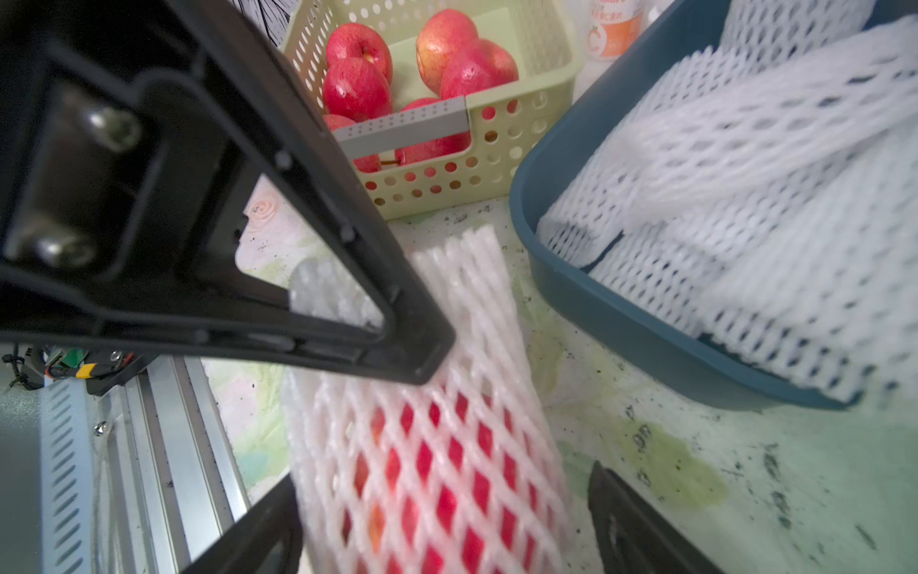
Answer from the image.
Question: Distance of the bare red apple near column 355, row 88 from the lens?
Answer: 10.4 in.

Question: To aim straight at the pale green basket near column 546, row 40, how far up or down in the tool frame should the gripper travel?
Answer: Up by 5.4 in.

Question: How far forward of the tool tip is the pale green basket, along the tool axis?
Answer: 8.0 in.

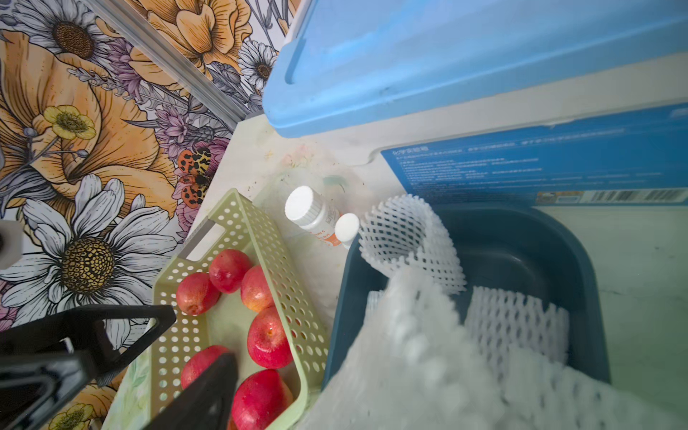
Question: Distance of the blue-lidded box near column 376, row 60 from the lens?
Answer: 4.8 in.

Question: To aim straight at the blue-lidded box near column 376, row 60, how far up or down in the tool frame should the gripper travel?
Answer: Up by 4.0 in.

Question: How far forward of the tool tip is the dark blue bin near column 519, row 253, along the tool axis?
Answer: 4.2 in.

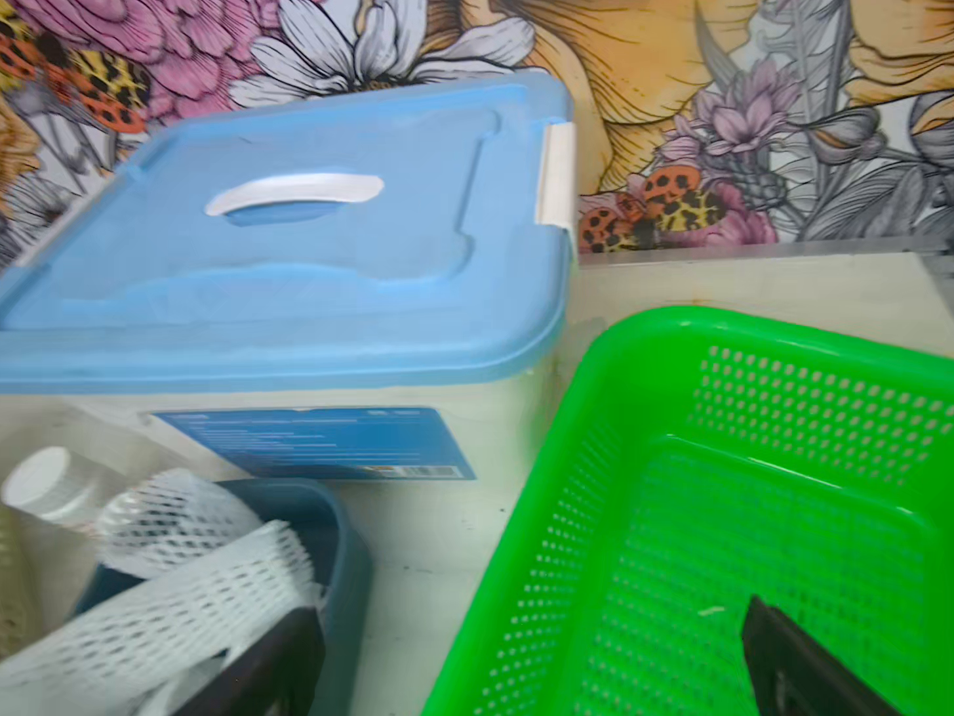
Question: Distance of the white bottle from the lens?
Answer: 12.0 in.

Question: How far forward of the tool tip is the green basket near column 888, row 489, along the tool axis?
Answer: 6.3 in.

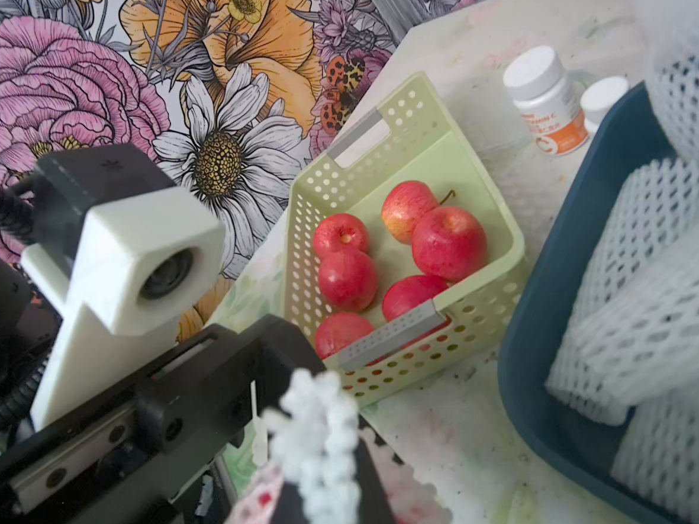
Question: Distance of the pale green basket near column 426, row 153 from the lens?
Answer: 19.2 in.

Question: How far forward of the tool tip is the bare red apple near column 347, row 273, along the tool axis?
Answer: 10.2 in.

